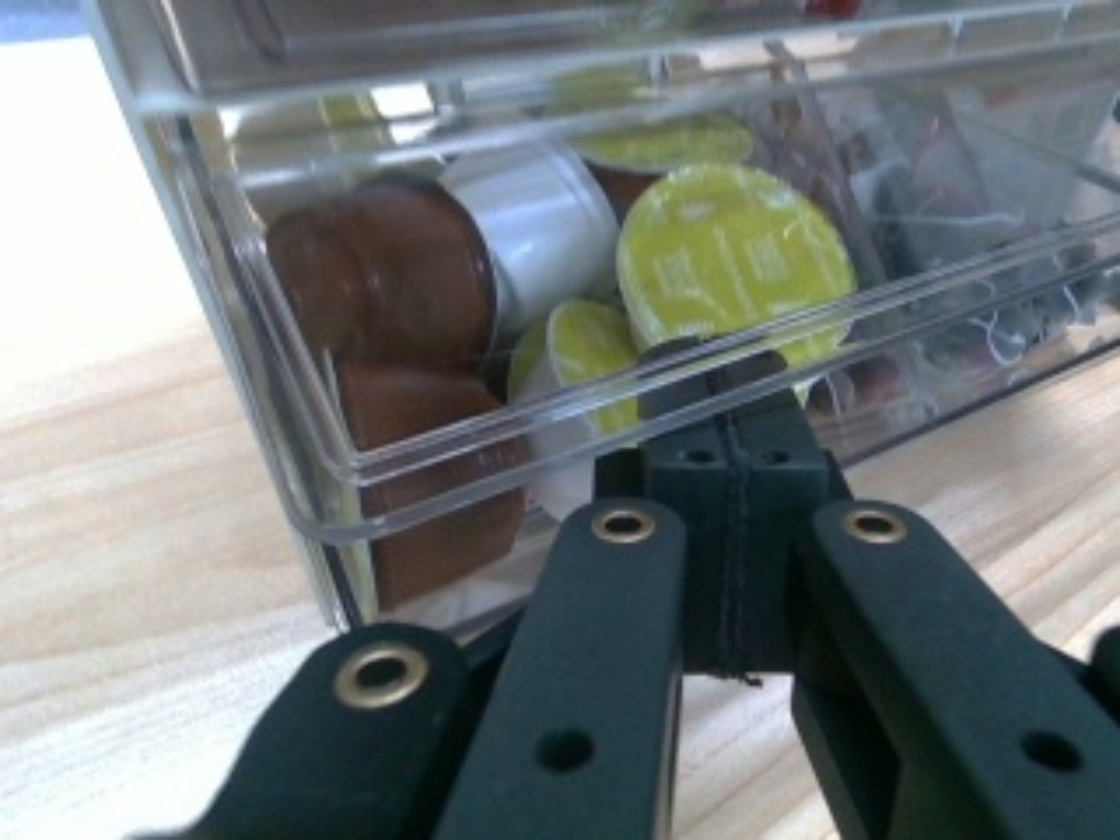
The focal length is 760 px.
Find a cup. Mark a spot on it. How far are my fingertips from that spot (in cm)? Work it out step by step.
Where the fingertips would meet: pixel (722, 433), depth ≈ 11.2 cm
Cup: pixel (526, 190), depth ≈ 16.8 cm
Forward = object depth - fingertip depth = 16.8 - 11.2 = 5.6 cm
Right of the fingertips ≈ -3.8 cm
Down from the fingertips ≈ -5.3 cm
Straight-line distance = √(forward² + right² + down²) = √(5.6² + (-3.8)² + (-5.3)²) = 8.6 cm
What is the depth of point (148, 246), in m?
0.26
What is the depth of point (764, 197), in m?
0.17
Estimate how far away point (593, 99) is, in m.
0.18
